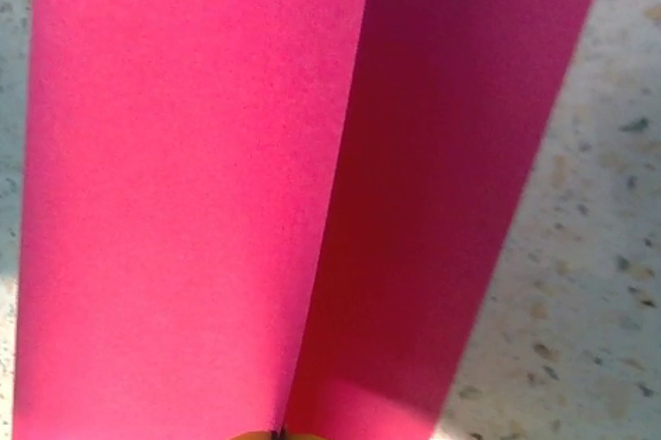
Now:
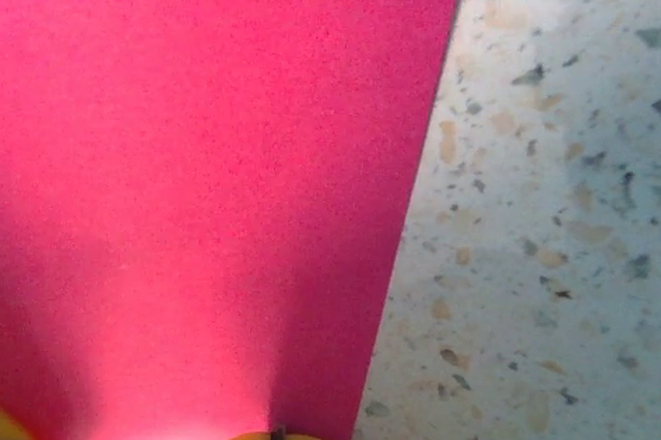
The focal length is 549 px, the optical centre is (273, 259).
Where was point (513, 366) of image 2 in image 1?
[598, 361]
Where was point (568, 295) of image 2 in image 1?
[652, 304]
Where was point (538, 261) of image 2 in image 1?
[629, 275]
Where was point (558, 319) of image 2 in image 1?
[642, 323]
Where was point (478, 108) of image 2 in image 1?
[588, 147]
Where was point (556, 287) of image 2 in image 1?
[643, 296]
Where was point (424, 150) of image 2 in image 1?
[537, 177]
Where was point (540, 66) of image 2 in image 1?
[644, 118]
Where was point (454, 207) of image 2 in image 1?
[558, 226]
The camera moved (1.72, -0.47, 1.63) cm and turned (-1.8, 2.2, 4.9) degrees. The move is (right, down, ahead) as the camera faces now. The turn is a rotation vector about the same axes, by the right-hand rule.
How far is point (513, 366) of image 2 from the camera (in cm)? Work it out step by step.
In image 1: (598, 361)
Lens distortion: small
With the camera's turn undone = (598, 361) rotated by (1.8, -2.2, -4.9) degrees = (575, 315)
Shift in x = 575 - 513 = 62 px
Pixels from centre = 575 - 273 = 302 px
Depth = (focal length · move right - pixels from centre · move ahead) / shift = (549 · 1.72 - 302 · 1.63) / 62 = (944.28 - 492.26) / 62 = 452.02 / 62 = 7.3 cm
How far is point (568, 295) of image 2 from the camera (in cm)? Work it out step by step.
In image 1: (652, 304)
Lens distortion: small
With the camera's turn undone = (652, 304) rotated by (1.8, -2.2, -4.9) degrees = (623, 255)
Shift in x = 623 - 568 = 55 px
Pixels from centre = 623 - 273 = 350 px
Depth = (focal length · move right - pixels from centre · move ahead) / shift = (549 · 1.72 - 350 · 1.63) / 55 = (944.28 - 570.5) / 55 = 373.78 / 55 = 6.8 cm
